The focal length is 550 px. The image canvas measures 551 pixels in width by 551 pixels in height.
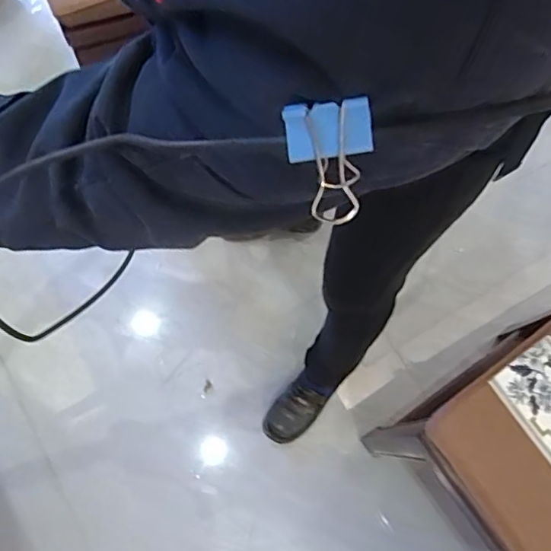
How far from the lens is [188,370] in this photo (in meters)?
1.166

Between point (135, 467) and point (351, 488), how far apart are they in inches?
17.34

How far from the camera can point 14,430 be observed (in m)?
1.114

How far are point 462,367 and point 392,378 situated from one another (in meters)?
0.148

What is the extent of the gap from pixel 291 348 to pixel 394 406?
249 mm

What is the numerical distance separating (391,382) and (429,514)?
0.884 ft

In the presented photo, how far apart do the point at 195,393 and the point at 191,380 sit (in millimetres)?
30

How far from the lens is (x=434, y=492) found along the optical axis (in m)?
1.107

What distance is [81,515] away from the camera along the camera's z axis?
3.540ft

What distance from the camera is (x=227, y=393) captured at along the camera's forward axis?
1153 mm

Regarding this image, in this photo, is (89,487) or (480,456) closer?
(480,456)

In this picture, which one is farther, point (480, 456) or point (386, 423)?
point (386, 423)

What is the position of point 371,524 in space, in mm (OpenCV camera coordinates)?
(195, 504, 1106)

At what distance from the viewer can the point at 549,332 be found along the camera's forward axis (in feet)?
2.475

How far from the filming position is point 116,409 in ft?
3.741

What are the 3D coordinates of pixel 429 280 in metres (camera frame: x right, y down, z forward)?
(0.332, 0.011, 1.178)

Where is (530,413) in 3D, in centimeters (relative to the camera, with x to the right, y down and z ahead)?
(33.3, 18.0, 71.4)

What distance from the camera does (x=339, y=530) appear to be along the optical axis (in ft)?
3.604

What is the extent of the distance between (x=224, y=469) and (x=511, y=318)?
68.2 cm

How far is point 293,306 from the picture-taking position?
1207mm
